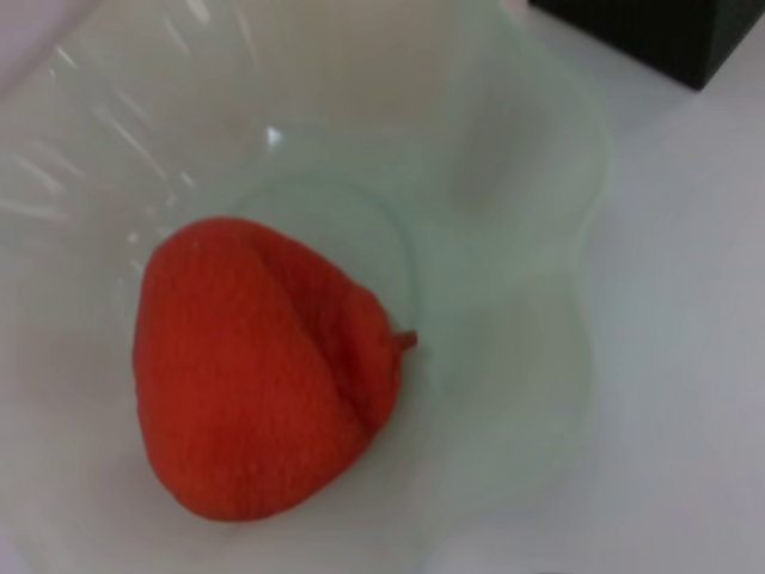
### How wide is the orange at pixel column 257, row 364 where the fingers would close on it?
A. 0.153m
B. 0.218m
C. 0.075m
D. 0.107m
C. 0.075m

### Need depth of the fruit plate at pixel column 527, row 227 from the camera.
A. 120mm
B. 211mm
B. 211mm

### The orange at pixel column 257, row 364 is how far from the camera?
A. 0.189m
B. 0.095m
A. 0.189m

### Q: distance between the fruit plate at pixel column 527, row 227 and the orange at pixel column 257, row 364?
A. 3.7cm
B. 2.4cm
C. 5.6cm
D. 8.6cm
D. 8.6cm

